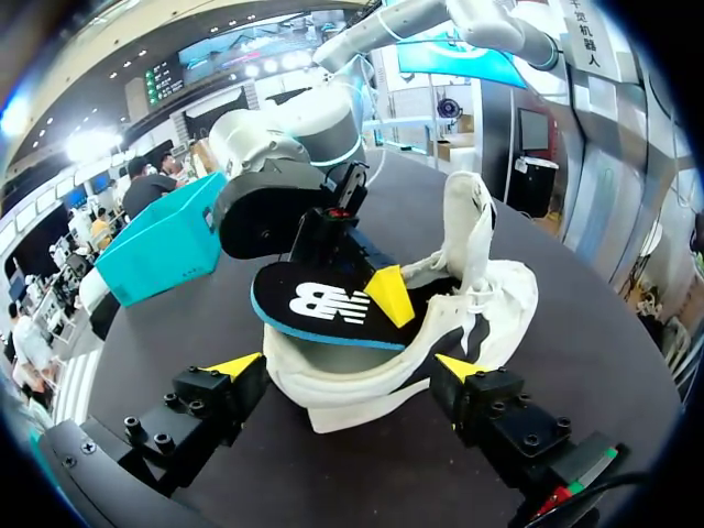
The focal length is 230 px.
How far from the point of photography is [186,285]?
38.2 cm

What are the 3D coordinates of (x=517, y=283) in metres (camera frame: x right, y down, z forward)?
(0.164, 0.013, 0.185)

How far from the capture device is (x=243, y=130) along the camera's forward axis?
0.22m

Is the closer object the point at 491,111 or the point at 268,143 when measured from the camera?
the point at 268,143

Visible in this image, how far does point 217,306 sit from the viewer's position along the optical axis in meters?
0.32

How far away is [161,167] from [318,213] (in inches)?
146.86

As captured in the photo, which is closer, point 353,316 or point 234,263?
point 353,316

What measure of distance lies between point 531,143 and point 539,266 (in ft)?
6.05

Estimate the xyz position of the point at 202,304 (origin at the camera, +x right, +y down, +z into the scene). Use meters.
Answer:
(-0.247, 0.058, 0.333)

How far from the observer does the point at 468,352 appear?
0.521ft

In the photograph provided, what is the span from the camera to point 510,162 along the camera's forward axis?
1.36 m

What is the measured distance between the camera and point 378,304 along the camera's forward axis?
15.3 centimetres

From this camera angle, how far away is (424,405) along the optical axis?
17.9 centimetres

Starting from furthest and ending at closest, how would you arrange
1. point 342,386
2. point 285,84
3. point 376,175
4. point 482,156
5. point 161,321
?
point 285,84 > point 482,156 > point 376,175 > point 161,321 > point 342,386

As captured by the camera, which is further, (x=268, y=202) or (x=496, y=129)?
(x=496, y=129)

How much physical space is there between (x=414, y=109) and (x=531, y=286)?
4562mm

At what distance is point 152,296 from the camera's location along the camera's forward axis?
1.226 ft

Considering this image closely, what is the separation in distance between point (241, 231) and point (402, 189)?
0.48 m

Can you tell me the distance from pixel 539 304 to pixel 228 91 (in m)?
7.11

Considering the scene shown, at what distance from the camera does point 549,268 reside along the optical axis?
0.881 feet

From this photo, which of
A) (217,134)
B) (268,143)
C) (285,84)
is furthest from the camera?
(285,84)

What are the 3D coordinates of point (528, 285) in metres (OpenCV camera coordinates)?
(0.184, 0.016, 0.188)

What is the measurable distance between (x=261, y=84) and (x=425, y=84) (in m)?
4.24
